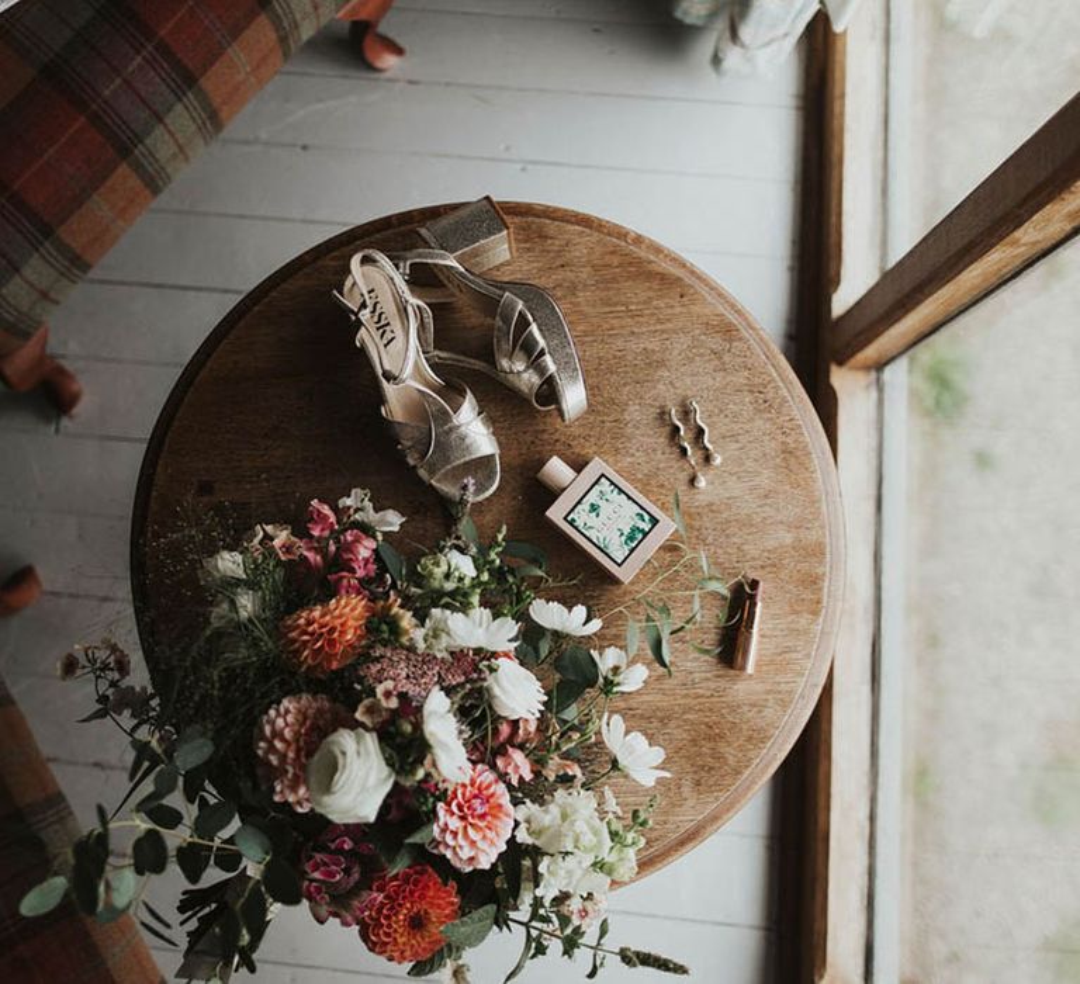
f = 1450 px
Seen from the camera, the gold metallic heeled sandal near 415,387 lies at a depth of one hundred thirteen centimetres.
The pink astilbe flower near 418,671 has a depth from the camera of ninety-three centimetres.
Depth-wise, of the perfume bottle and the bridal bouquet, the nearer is the bridal bouquet.
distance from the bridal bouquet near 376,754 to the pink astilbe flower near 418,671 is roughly seven centimetres
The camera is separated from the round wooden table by one hundred twenty centimetres.
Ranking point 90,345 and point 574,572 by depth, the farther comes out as point 90,345.
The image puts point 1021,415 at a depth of one hundred twenty-three centimetres.
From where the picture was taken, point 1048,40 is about one hundred seventeen centimetres away.
